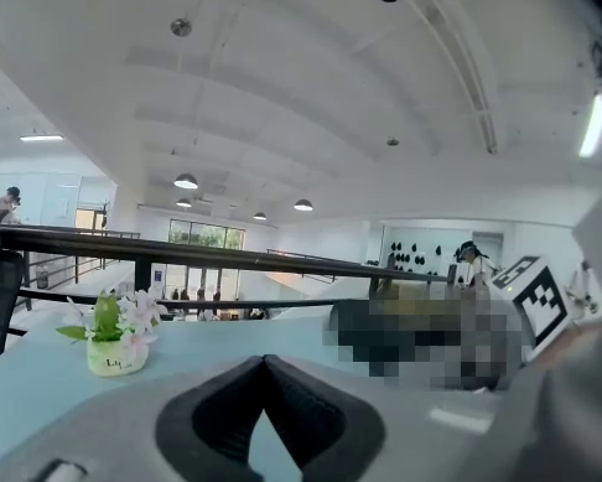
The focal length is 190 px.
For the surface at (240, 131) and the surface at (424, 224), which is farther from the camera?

The surface at (424, 224)

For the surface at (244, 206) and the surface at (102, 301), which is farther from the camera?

The surface at (244, 206)

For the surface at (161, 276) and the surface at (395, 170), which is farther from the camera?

The surface at (161, 276)

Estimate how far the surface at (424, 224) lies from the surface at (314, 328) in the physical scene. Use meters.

6.05 m

